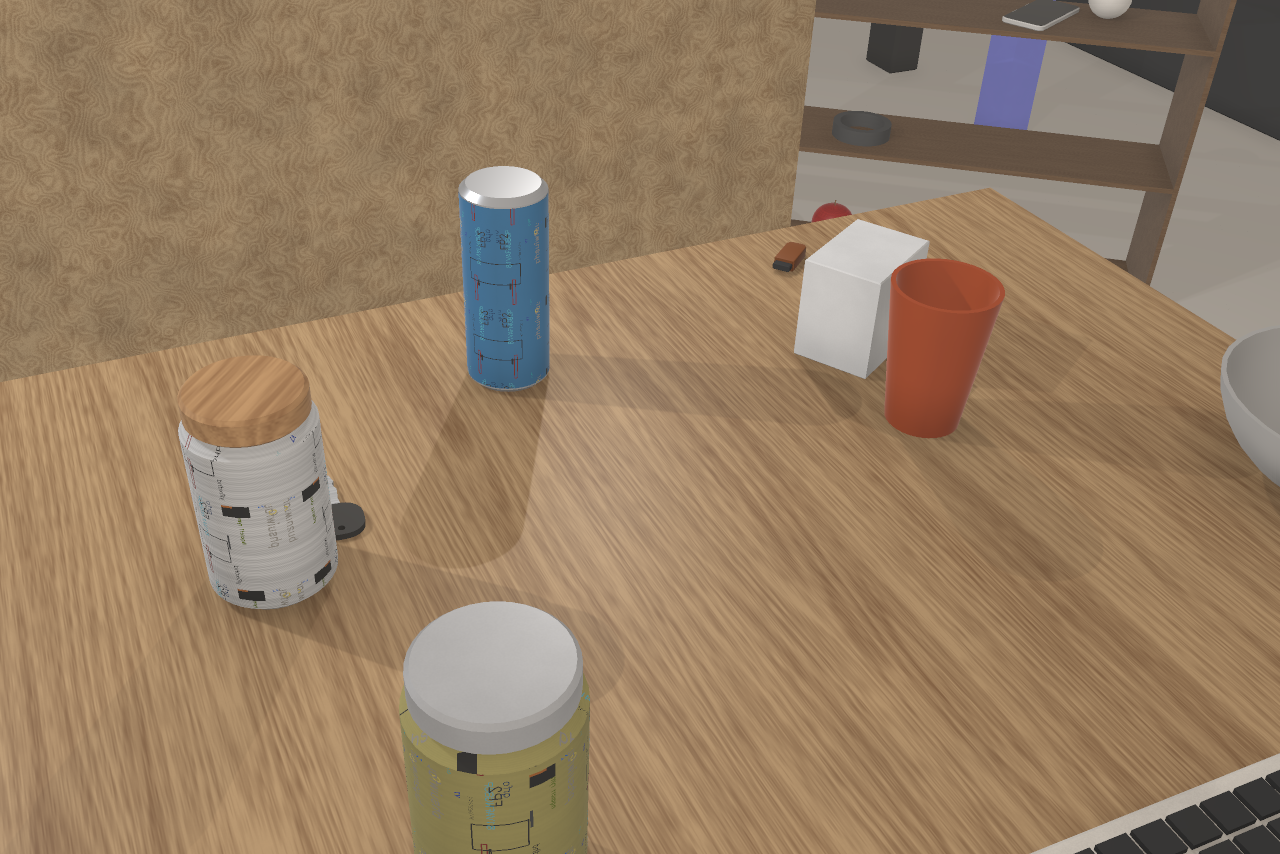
Need to know the nearer one: the plug located at [789, 257] or the jar located at [258, 480]. Answer: the jar
I need to know: is point [261, 232] over 0.5 metres from the camera? Answer: yes
Which is closer: point [821, 316], point [625, 710]? Answer: point [625, 710]
What depth would a depth sensor at the camera report for the box located at [852, 296]? Answer: 0.809 metres
Depth of point [323, 511] from the viewer? Answer: 0.627 metres
Given 0.36 metres, is point [894, 388] nearer the camera than that? Answer: no
Need depth of point [392, 688] from the camera. Answer: 0.600 metres
